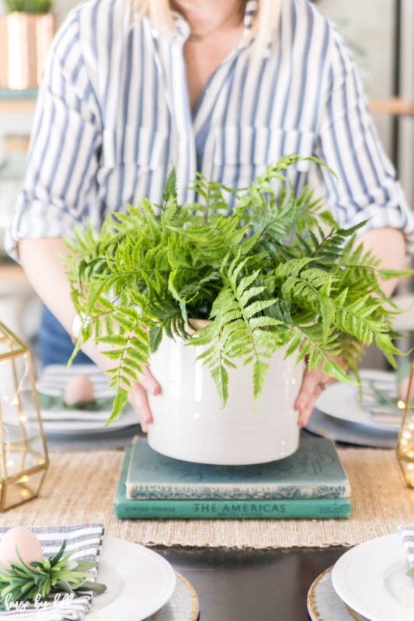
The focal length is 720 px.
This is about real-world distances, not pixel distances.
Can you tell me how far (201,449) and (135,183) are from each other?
73 centimetres

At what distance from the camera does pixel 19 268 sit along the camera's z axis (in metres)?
2.78

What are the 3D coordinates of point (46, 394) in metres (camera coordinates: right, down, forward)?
(-0.25, 0.13, 1.14)

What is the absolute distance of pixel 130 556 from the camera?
64 centimetres

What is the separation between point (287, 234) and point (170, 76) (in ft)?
2.25

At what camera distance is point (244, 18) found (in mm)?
1385

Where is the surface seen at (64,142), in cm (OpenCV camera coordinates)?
(-24, -29, 124)

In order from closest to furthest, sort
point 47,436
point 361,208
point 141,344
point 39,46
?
point 141,344 → point 47,436 → point 361,208 → point 39,46

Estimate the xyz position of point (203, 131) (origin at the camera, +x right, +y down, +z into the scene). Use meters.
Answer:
(-0.01, -0.34, 1.38)

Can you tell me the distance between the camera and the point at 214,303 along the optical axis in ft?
2.23

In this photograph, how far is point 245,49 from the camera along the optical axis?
1352 millimetres

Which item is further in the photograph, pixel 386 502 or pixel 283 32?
pixel 283 32

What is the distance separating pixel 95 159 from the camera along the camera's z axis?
131 centimetres

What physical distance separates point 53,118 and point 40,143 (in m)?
0.05

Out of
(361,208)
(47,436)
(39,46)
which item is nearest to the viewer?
(47,436)

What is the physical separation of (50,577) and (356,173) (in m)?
0.97

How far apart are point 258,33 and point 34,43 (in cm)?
140

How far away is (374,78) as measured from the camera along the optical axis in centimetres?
292

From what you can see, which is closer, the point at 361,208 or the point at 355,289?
the point at 355,289

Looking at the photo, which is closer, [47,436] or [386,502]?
[386,502]

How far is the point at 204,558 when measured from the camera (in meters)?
0.70

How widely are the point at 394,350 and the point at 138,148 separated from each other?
0.79 metres

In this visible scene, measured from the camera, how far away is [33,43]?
2463mm
